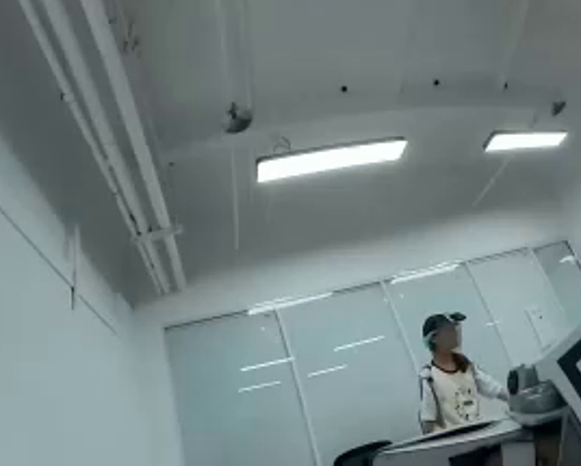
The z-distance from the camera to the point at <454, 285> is 3.31 meters.
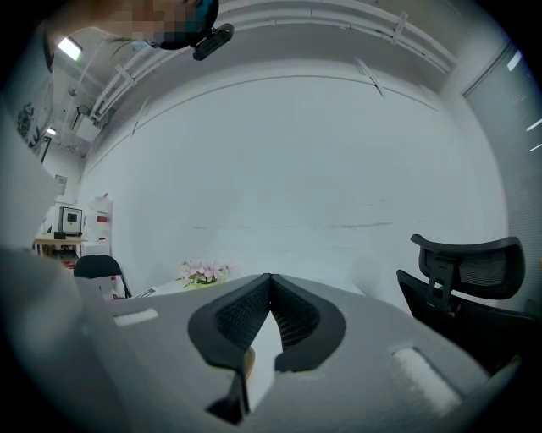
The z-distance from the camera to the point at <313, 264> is 0.52 meters.
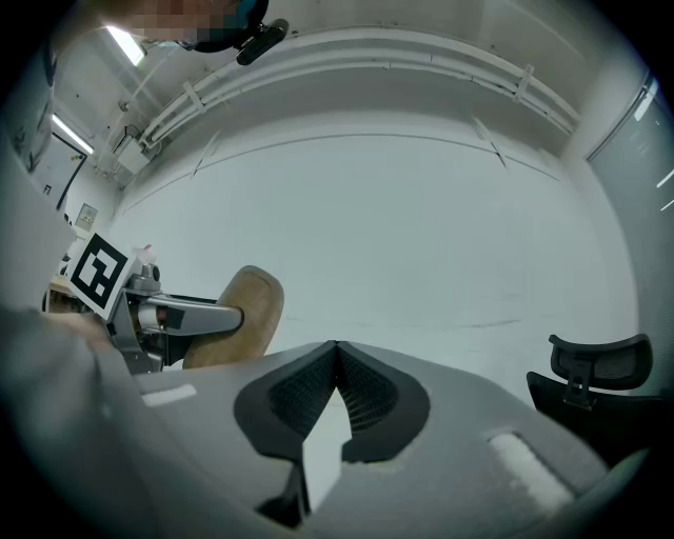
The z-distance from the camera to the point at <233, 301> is 0.17 meters.
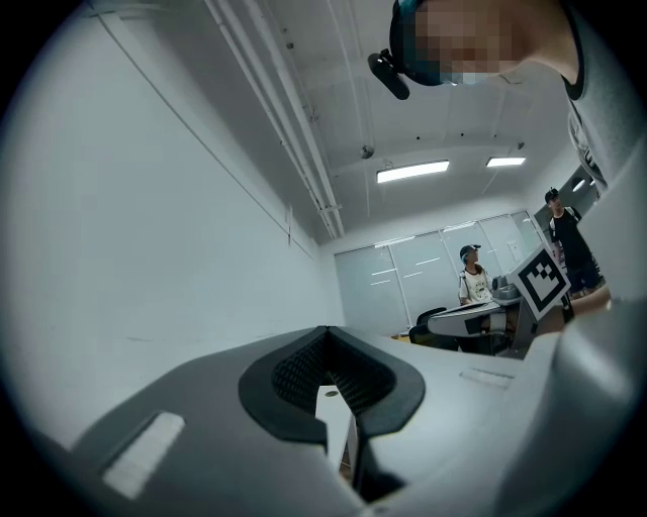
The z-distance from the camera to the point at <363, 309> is 2.43 meters.
